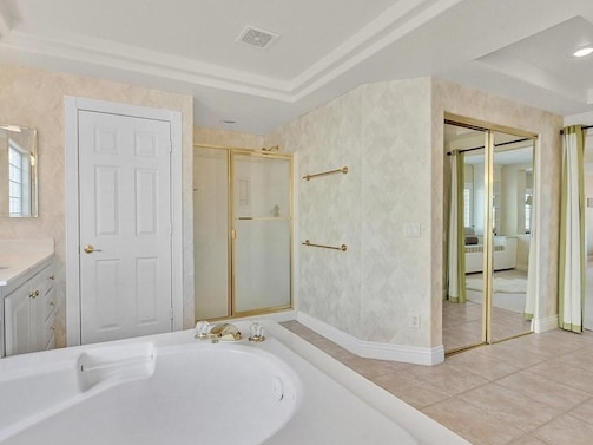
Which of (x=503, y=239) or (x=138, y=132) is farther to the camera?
(x=503, y=239)

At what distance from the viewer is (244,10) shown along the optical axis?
195cm

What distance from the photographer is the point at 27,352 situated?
5.34 feet

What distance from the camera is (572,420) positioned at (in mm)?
1980

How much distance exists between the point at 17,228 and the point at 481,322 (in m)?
4.10

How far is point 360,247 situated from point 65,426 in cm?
231

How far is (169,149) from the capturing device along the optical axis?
2.76m

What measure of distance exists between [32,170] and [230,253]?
1.94 meters

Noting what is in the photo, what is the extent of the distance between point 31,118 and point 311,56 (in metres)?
2.15

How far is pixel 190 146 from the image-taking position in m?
2.85

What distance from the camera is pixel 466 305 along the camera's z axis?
142 inches

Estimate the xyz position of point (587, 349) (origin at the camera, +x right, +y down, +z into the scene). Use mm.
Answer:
(2541, 1122, 3045)

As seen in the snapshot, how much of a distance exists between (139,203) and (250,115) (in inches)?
62.0

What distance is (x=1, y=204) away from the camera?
213 cm

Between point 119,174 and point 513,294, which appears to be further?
point 513,294

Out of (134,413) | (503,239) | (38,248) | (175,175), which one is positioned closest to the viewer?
(134,413)

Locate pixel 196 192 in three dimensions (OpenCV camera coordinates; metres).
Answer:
(-1.10, -0.32, 3.45)

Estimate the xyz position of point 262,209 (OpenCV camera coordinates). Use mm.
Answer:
(-420, -153, 3815)

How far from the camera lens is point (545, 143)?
141 inches

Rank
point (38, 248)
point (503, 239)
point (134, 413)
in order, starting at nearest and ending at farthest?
point (134, 413), point (38, 248), point (503, 239)

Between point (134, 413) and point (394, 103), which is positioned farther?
point (394, 103)

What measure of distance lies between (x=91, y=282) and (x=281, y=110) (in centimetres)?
240

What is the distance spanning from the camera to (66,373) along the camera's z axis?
4.11 feet
